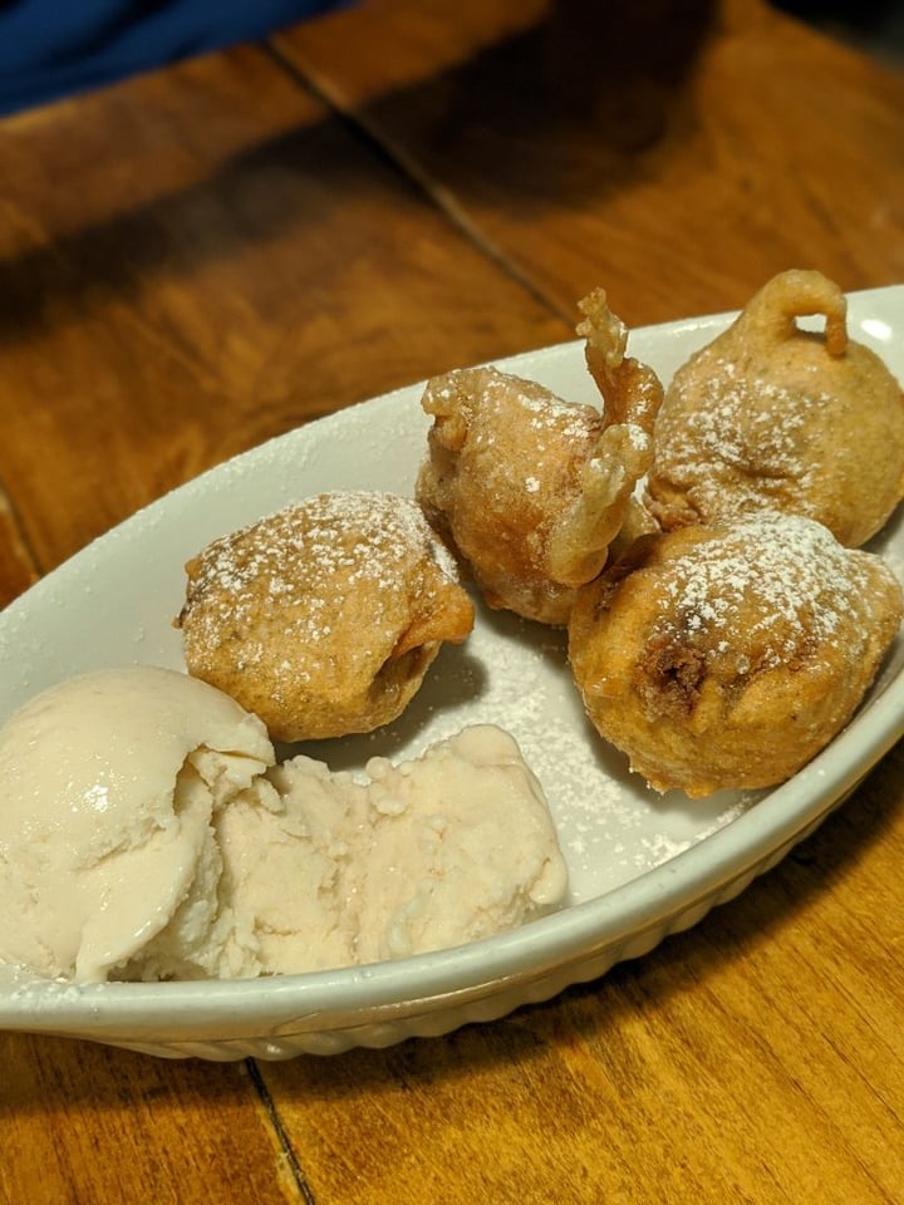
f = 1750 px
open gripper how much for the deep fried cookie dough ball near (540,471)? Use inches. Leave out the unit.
1.7

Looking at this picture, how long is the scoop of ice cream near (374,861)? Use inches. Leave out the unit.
2.7

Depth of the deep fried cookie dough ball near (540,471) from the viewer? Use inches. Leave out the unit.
11.2

